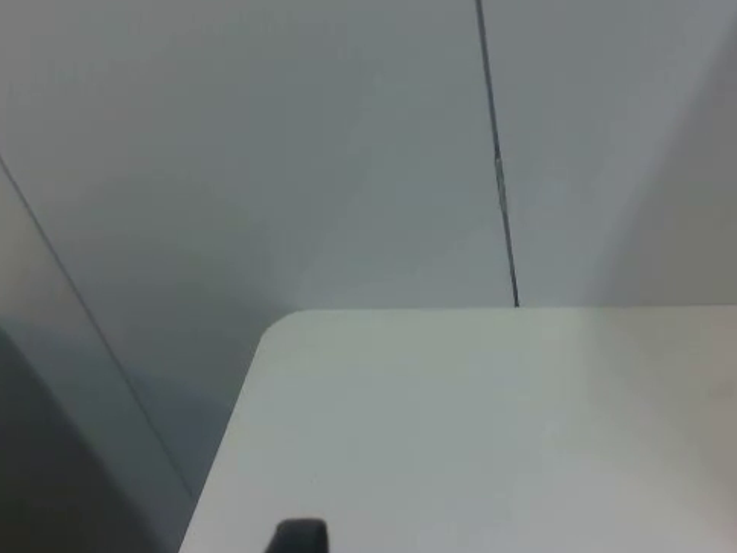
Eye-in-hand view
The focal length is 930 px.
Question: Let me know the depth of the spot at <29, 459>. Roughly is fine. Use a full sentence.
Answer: Measured from the camera, the spot at <29, 459> is 106 cm away.

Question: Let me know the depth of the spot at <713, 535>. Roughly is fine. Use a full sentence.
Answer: Measured from the camera, the spot at <713, 535> is 58 cm away.

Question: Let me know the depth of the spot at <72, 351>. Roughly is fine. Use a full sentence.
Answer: Measured from the camera, the spot at <72, 351> is 91 cm away.

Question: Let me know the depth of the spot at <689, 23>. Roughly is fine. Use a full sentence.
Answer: Measured from the camera, the spot at <689, 23> is 57 cm away.

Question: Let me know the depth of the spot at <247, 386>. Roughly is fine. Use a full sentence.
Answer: Measured from the camera, the spot at <247, 386> is 76 cm away.

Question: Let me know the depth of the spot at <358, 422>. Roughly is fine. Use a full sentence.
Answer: Measured from the camera, the spot at <358, 422> is 71 cm away.

